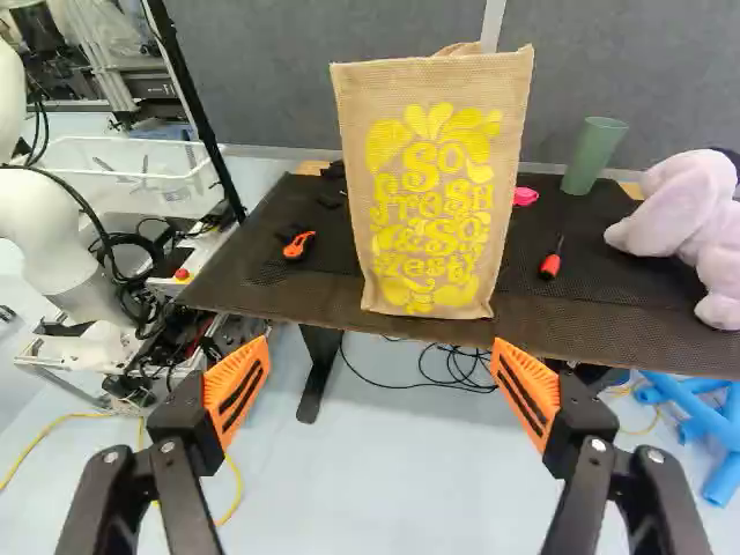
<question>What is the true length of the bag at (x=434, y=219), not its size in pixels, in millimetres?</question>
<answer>345 mm</answer>
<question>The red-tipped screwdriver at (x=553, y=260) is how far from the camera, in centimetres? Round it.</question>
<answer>52 cm</answer>
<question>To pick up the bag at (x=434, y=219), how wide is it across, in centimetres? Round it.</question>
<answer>21 cm</answer>
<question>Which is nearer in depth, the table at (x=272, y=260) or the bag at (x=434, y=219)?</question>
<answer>the bag</answer>
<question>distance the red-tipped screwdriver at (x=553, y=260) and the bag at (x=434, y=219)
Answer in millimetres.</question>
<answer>309 mm</answer>
